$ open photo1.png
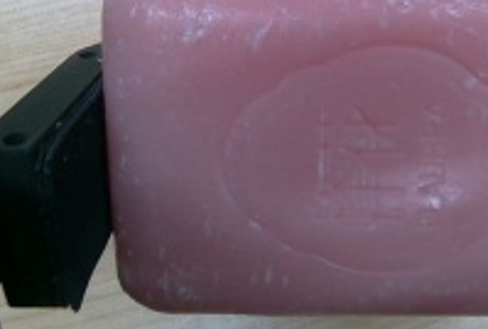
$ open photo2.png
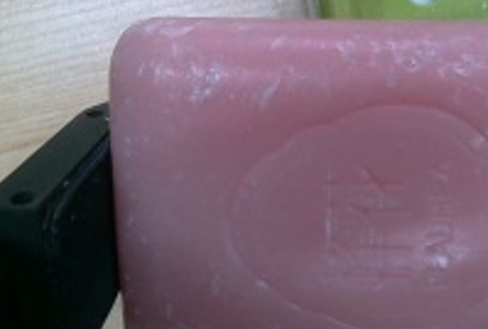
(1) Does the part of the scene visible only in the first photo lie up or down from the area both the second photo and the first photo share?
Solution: down
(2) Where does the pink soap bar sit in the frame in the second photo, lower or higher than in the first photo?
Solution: lower
